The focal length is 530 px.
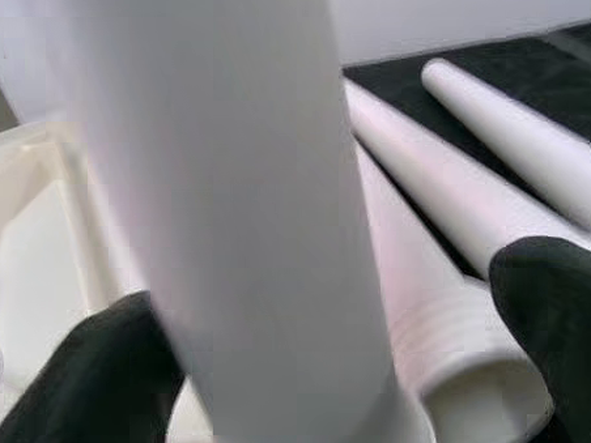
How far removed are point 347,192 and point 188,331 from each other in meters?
0.030

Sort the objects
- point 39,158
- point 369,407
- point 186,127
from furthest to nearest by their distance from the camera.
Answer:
1. point 39,158
2. point 369,407
3. point 186,127

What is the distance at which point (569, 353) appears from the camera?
76 millimetres

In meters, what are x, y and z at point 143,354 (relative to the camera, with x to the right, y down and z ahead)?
(-0.021, 0.018, 0.072)

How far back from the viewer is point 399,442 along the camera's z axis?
0.092m

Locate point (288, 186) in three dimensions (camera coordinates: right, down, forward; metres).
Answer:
(-0.001, -0.004, 0.064)

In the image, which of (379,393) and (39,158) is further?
(39,158)

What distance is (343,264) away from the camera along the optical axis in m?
0.072

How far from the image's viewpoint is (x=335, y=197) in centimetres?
6.9

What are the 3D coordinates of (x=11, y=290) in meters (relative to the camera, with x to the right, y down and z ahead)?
(-0.155, 0.038, 0.288)

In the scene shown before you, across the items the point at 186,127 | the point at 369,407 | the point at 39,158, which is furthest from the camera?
the point at 39,158

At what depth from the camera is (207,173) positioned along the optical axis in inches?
2.42

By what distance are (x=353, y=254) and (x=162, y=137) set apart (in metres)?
0.030

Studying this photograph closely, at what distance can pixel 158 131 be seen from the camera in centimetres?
6.0

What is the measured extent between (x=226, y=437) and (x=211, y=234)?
4.1 cm

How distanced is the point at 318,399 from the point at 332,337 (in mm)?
11

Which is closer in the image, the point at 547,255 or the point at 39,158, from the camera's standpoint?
the point at 547,255

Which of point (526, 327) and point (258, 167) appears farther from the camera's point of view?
point (526, 327)

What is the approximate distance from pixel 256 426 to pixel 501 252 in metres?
0.054

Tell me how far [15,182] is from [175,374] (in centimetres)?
39.8

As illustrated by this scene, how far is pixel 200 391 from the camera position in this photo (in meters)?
0.083

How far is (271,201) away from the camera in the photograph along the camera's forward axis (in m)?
0.064

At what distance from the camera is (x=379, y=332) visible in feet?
0.278
